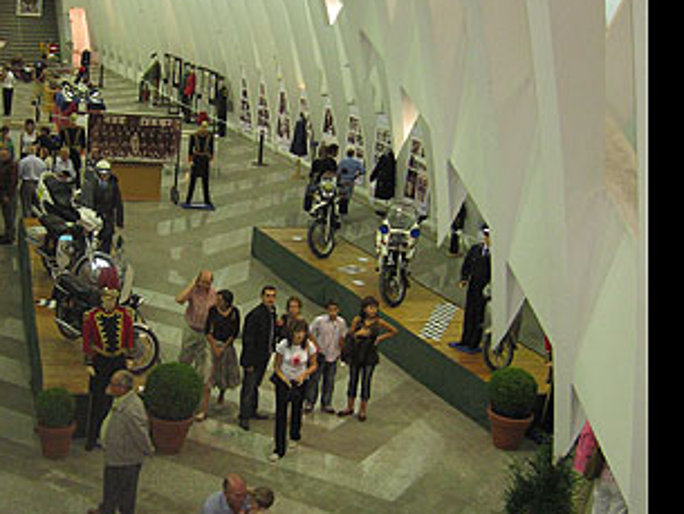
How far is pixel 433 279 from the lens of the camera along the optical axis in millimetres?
16435

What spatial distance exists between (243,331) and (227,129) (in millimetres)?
22469

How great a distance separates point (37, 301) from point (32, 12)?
142ft

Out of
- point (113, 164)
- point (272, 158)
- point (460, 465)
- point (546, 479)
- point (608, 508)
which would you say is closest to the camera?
point (546, 479)

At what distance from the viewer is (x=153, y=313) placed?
49.0ft

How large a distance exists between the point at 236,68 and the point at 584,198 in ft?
77.3

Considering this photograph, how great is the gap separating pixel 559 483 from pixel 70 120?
61.2 ft

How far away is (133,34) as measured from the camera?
1765 inches

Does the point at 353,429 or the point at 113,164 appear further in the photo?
the point at 113,164

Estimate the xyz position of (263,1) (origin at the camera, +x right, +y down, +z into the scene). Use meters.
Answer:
(-1.75, -5.68, 28.05)

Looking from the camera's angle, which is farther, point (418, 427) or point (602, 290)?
point (418, 427)

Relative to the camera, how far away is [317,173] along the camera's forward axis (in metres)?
20.4

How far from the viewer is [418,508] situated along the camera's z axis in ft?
33.3

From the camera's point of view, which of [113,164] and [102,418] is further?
[113,164]

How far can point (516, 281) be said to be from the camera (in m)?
11.9

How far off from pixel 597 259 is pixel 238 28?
2305 cm

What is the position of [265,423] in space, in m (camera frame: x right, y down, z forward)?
(-0.71, 1.56, 11.78)

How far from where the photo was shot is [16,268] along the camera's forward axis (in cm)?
1621

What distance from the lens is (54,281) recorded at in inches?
514

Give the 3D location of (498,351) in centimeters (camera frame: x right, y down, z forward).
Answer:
(156, 94, 1272)

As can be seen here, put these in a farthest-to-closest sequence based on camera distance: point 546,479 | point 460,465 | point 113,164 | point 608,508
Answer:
1. point 113,164
2. point 460,465
3. point 608,508
4. point 546,479

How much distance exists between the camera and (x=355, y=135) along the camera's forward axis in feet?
83.3

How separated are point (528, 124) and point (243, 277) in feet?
21.1
